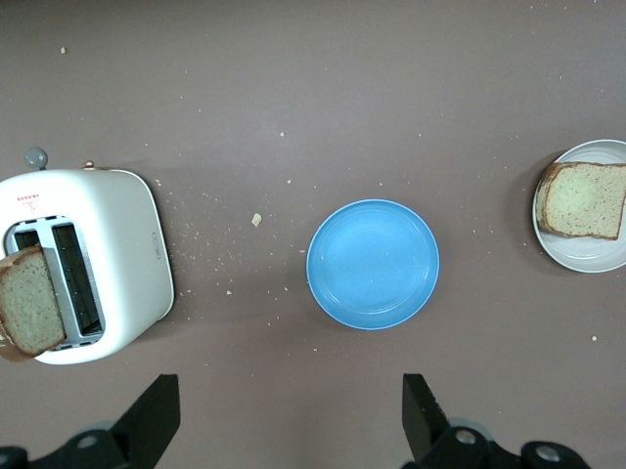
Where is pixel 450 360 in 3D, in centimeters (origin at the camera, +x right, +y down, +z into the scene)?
(21.7, 19.7, 61.1)

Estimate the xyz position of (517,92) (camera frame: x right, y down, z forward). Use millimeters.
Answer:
(299, -217, 556)

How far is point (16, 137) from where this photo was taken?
54.9 centimetres

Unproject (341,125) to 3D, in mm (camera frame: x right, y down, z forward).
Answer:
(38, -166, 557)

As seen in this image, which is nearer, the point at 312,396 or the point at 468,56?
the point at 468,56

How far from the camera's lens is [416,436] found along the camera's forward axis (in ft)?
0.420

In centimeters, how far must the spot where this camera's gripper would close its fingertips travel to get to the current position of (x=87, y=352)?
36.9

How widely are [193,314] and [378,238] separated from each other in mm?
309

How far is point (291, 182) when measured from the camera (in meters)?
0.566

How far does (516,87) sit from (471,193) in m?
0.168

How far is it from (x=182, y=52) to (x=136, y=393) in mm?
530

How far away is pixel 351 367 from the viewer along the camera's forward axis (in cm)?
60.9

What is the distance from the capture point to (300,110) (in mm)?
553

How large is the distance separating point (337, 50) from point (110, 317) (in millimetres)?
461

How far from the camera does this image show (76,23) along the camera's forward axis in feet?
1.740

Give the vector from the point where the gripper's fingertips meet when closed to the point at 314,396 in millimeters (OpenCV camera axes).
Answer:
(8, 194, 450)

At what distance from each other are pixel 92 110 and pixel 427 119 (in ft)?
1.609

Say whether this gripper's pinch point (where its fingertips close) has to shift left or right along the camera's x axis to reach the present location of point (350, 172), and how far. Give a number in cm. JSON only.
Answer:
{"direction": "right", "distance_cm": 6.2}

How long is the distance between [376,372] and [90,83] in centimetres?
61.4

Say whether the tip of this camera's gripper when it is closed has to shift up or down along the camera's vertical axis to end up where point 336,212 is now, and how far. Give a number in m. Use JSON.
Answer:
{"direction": "up", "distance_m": 0.100}

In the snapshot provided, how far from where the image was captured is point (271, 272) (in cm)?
58.5

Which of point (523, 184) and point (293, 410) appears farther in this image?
point (293, 410)

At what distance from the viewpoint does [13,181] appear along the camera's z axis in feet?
1.318

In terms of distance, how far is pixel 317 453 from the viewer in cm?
62.8

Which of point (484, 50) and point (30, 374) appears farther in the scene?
point (30, 374)
